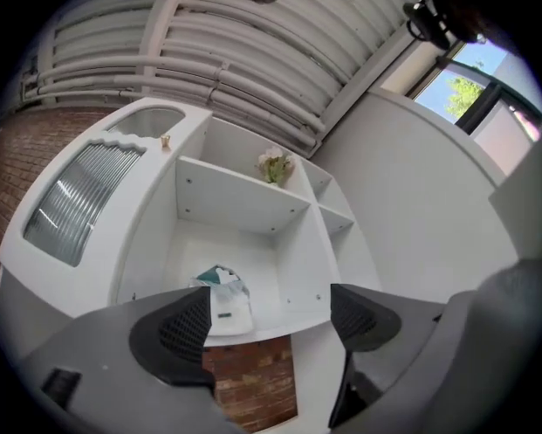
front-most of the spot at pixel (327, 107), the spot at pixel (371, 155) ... spot at pixel (371, 155)
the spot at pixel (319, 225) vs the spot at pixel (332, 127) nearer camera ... spot at pixel (319, 225)
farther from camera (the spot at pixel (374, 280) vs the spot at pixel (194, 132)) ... spot at pixel (374, 280)
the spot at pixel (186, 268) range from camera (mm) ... 360
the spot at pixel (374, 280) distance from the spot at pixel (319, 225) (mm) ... 348
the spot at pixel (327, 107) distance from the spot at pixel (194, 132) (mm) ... 1640
